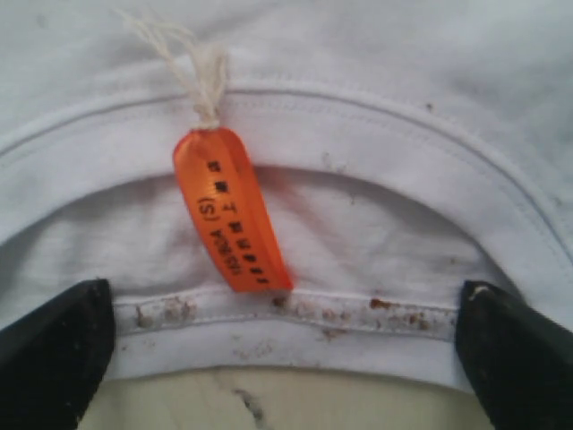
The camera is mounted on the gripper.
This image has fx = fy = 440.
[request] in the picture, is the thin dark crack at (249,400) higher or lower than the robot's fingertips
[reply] lower
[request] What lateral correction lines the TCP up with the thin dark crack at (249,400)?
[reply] 0.5 inches to the left
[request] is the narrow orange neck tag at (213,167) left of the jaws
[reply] yes
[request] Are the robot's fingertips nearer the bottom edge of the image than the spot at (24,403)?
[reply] no
